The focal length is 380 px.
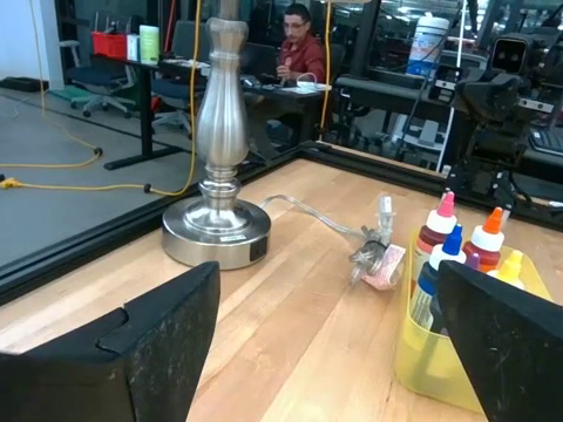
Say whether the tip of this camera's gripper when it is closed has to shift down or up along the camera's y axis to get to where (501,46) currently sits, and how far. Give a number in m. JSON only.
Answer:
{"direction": "up", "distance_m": 0.251}

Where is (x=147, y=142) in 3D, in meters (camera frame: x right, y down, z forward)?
(-0.892, -0.457, 2.565)

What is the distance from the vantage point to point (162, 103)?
10.933 feet

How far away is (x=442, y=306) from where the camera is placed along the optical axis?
0.102 m

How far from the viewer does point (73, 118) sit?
10.701 feet

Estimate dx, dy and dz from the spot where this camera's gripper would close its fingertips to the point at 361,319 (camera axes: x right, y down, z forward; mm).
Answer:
(63, 85, 254)

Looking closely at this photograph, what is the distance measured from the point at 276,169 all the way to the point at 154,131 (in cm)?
272.6

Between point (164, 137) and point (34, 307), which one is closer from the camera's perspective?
point (34, 307)

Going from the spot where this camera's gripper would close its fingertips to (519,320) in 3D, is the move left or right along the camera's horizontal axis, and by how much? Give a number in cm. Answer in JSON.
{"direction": "right", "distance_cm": 3.1}

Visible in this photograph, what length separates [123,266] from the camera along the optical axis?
1.282 feet

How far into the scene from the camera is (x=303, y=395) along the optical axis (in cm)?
27.6

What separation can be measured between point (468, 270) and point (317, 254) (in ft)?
1.213

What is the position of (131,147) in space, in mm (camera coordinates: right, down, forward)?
(-1092, -468, 2821)

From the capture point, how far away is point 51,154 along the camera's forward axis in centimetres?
249.1

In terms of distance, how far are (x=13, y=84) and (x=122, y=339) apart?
14.712 ft

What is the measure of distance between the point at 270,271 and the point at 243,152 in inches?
5.17

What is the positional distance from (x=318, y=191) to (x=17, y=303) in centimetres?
45.1

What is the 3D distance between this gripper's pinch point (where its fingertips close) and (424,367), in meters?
0.205

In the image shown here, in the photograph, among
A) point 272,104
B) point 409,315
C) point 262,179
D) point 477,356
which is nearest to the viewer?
point 477,356

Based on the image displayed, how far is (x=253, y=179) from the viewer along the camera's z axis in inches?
26.28

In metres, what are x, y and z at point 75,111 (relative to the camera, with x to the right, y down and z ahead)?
(-1.855, -0.895, 3.489)

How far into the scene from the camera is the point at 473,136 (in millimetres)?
622

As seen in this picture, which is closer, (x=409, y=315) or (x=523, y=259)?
(x=409, y=315)

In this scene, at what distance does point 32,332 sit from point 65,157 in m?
2.525

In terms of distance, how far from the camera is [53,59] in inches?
142.75

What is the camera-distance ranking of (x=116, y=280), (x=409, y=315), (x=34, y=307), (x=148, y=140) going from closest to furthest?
1. (x=409, y=315)
2. (x=34, y=307)
3. (x=116, y=280)
4. (x=148, y=140)

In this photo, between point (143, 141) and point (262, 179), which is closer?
point (262, 179)
